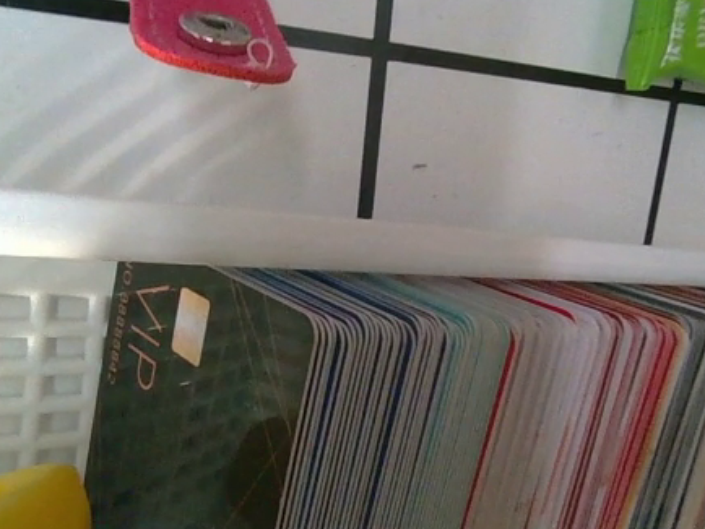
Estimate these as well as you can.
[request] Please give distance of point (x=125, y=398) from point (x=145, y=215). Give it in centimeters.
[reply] 4.6cm
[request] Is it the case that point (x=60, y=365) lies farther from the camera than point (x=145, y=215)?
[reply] yes
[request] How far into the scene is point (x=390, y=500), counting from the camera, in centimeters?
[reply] 9.3cm
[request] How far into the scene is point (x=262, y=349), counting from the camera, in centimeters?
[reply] 8.8cm
